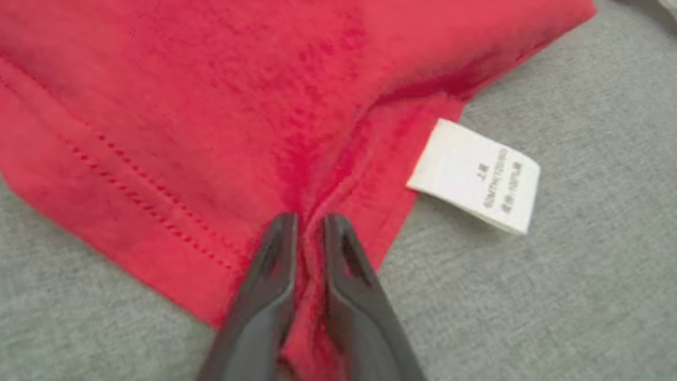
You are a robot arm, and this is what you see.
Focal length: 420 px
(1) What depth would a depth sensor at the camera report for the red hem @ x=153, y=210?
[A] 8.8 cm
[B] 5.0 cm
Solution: A
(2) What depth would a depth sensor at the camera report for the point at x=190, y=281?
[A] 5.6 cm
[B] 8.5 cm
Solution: B
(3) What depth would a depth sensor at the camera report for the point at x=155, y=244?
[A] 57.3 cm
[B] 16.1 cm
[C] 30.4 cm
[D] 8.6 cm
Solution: D
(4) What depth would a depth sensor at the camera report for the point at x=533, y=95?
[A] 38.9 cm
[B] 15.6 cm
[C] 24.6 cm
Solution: B
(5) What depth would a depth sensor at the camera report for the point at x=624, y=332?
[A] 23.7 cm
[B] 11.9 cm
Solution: B
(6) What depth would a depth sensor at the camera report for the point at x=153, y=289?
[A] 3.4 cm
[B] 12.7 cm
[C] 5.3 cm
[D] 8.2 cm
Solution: D
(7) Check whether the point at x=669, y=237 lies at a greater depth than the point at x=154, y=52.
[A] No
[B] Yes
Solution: B
